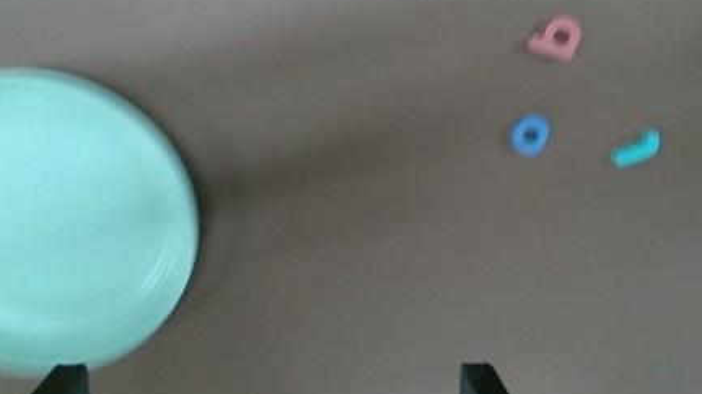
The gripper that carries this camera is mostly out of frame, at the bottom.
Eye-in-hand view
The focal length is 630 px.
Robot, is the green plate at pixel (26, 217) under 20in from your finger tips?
yep

